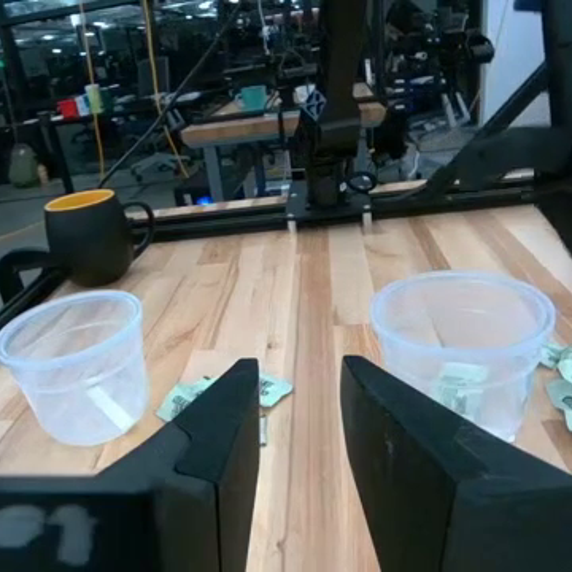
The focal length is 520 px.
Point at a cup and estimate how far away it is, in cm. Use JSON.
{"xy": [464, 323], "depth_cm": 32.7}
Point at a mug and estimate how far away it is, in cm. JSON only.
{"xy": [89, 237], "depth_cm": 61.6}
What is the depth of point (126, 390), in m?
0.372
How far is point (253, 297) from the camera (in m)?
0.570
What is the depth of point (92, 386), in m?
0.349
